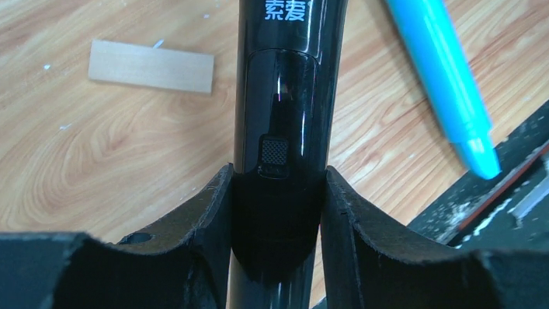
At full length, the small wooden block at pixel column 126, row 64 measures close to 7 cm.
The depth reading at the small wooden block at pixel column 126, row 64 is 21 cm.
